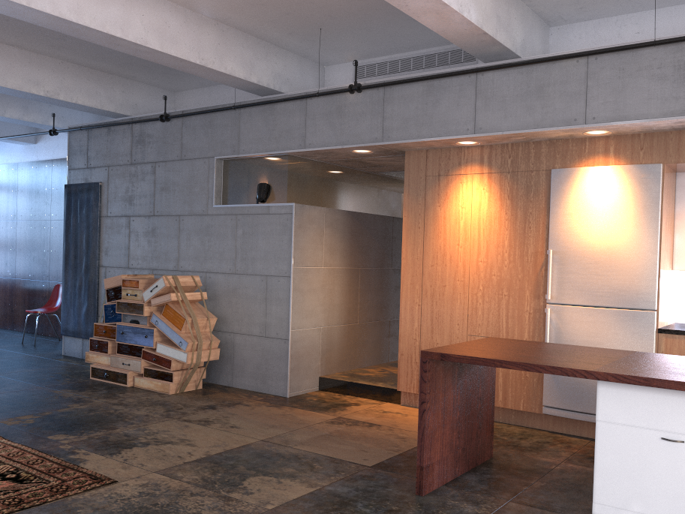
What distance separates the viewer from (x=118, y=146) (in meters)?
9.20

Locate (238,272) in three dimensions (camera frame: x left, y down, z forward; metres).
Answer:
(1.21, 0.18, 7.81)

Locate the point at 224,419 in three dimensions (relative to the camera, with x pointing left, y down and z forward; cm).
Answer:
(111, 153, 626)

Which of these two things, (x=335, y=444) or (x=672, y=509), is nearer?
(x=672, y=509)

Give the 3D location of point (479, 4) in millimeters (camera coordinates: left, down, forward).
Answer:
(-1104, -2039, 5385)

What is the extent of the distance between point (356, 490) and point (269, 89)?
4.89 meters

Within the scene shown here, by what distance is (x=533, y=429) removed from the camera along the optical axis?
6.17 m

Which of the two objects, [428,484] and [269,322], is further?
[269,322]

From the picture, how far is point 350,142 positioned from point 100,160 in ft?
14.2

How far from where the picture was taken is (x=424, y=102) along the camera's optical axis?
6388 millimetres

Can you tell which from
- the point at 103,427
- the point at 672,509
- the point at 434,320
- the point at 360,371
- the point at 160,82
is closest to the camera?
the point at 672,509

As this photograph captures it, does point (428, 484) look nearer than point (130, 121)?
Yes

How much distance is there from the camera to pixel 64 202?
989cm

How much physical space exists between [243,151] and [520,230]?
337 cm

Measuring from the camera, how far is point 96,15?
19.2 ft

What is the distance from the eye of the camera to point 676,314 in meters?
6.18

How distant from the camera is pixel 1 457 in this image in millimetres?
4907

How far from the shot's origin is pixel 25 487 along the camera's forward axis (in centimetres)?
431

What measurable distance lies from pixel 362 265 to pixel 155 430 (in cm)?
350

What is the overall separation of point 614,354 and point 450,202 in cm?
271

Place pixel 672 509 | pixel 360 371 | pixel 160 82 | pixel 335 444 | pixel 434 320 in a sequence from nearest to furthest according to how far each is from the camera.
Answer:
pixel 672 509 → pixel 335 444 → pixel 434 320 → pixel 360 371 → pixel 160 82

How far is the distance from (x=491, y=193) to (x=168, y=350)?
3.88 m

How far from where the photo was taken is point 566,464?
509 centimetres
